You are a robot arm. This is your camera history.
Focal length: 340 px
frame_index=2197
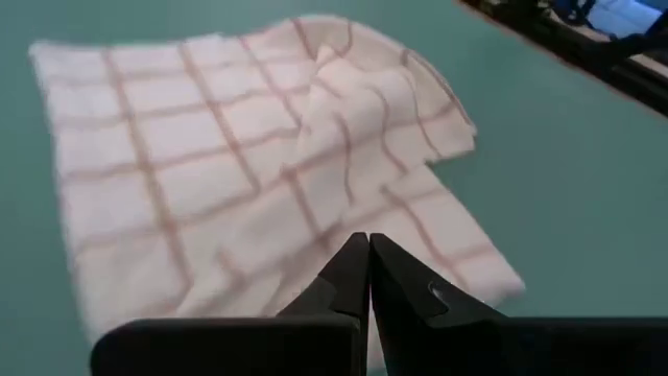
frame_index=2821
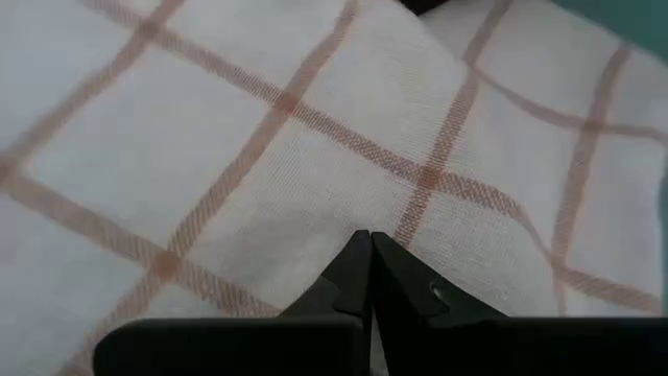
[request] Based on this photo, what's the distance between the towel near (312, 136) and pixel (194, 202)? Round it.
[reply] approximately 0.05 m
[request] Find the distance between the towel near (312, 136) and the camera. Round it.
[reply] approximately 0.13 m
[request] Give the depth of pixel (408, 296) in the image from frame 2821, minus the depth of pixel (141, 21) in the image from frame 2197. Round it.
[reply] -0.29 m
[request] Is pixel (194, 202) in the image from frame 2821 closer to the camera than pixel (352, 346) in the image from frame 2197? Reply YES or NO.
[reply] NO
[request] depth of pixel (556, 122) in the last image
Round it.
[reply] approximately 0.16 m
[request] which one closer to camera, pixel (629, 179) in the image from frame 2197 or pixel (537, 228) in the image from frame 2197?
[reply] pixel (537, 228) in the image from frame 2197
